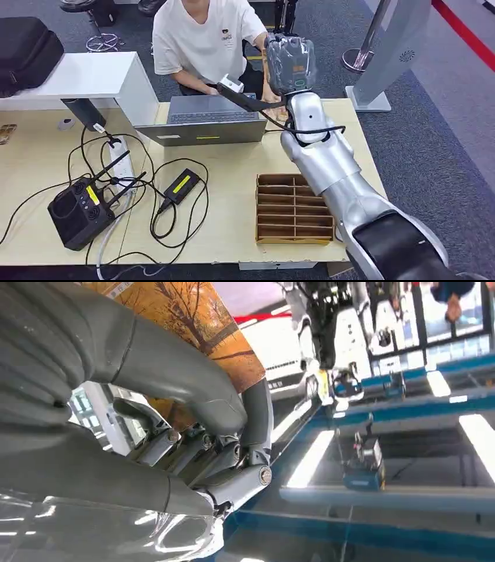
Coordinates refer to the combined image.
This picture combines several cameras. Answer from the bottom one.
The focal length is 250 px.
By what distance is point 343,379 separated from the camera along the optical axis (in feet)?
6.277

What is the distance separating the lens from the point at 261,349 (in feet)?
25.412

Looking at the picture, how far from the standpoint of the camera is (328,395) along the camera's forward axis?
6.383 ft

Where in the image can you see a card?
(201, 323)
